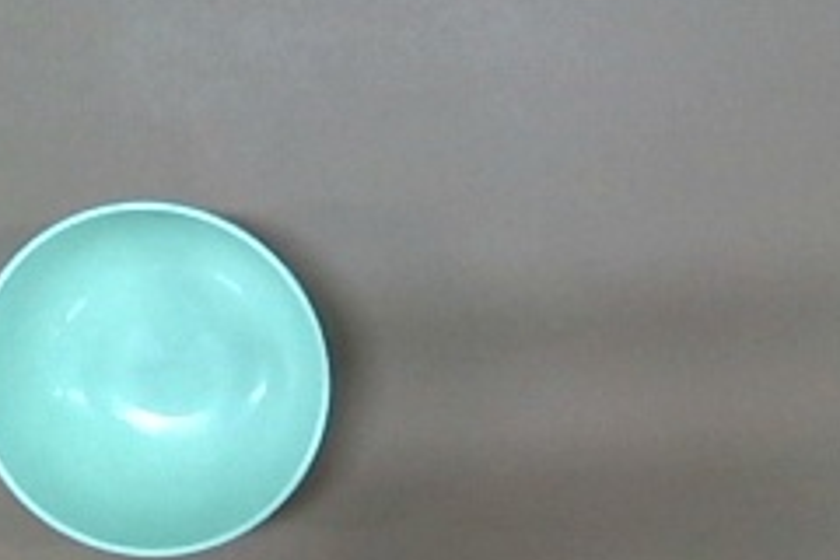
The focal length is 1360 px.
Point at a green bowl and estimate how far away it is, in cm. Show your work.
Location: (145, 348)
Edge pixels: (148, 204), (148, 554)
Size in the image = 554 − 204 = 350 px
Real size ≈ 13.7 cm
Depth = focal length × real size ÷ size in the image = 1360 × 13.7 ÷ 350 = 53.2 cm
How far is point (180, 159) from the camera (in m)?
0.548
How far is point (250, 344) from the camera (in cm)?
55.2
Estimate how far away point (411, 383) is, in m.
0.556
